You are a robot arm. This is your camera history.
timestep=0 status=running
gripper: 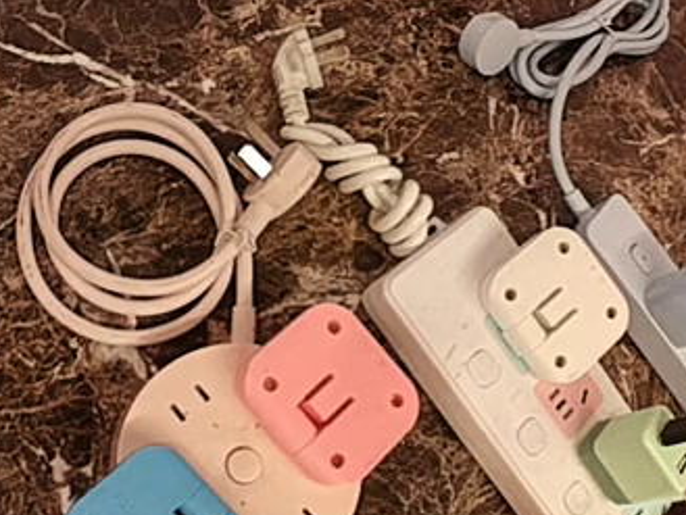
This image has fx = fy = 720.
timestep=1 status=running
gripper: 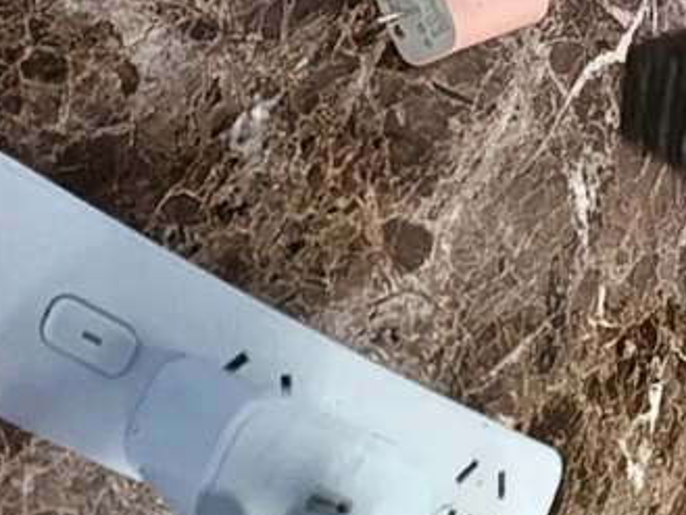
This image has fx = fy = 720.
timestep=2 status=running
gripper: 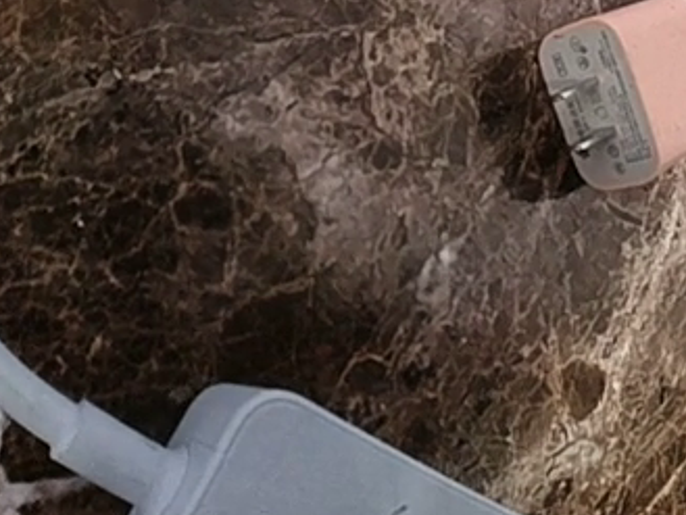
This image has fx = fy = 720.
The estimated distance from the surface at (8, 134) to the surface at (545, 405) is 0.132m.
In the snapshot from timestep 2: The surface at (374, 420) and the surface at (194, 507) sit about 0.053m from each other.
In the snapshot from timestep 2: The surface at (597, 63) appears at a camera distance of 0.158m.
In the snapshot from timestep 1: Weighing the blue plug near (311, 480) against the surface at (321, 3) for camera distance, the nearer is the blue plug near (311, 480).
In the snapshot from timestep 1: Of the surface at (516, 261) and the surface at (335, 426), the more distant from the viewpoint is the surface at (516, 261).
